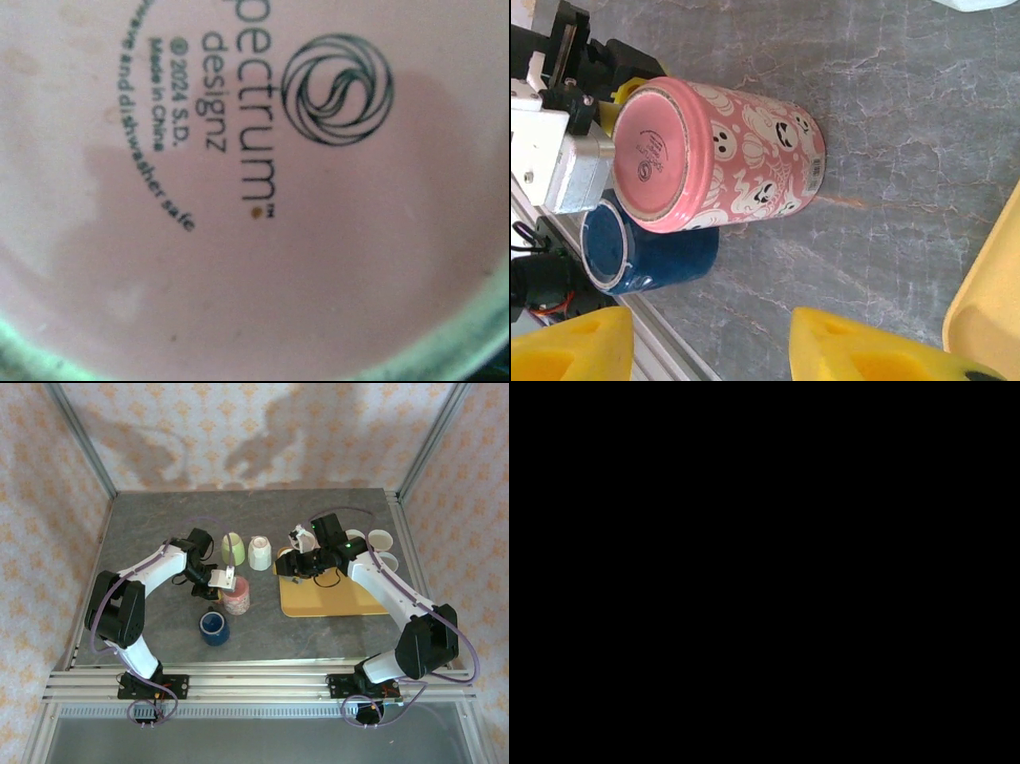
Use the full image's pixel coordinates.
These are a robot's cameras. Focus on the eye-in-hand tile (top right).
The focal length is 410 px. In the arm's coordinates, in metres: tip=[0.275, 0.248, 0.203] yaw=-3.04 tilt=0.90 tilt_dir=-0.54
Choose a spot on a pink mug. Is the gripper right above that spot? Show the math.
Pink mug: pixel (717, 169)
Where the gripper would land: (953, 243)
Offset right in the picture ≈ -0.076 m
Offset up in the picture ≈ 0.040 m
Picture right, in the arm's axes = (cos(yaw), sin(yaw)) = (cos(-3.04), sin(-3.04)) = (-0.995, -0.101)
Picture up, in the arm's axes = (-sin(yaw), cos(yaw)) = (0.101, -0.995)
Move = offset right × picture right + offset up × picture up = -0.076 × (-0.995, -0.101) + 0.040 × (0.101, -0.995) = (0.080, -0.032) m
Target = tip + move = (0.275, 0.248) + (0.080, -0.032) = (0.355, 0.216) m
Length of the move = √(0.080² + (-0.032)²) = 0.086 m
Lined up (within 0.02 m)? 0.086 ≥ 0.02, so no
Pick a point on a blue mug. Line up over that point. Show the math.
Blue mug: pixel (650, 248)
Where the gripper would land: (953, 243)
Offset right in the picture ≈ -0.181 m
Offset up in the picture ≈ -0.014 m
Picture right, in the arm's axes = (cos(yaw), sin(yaw)) = (cos(-3.04), sin(-3.04)) = (-0.995, -0.101)
Picture up, in the arm's axes = (-sin(yaw), cos(yaw)) = (0.101, -0.995)
Move = offset right × picture right + offset up × picture up = -0.181 × (-0.995, -0.101) + (-0.014) × (0.101, -0.995) = (0.179, 0.032) m
Target = tip + move = (0.275, 0.248) + (0.179, 0.032) = (0.454, 0.280) m
Length of the move = √(0.179² + 0.032²) = 0.182 m
Lined up to begin with (within 0.02 m)? 0.182 ≥ 0.02, so no
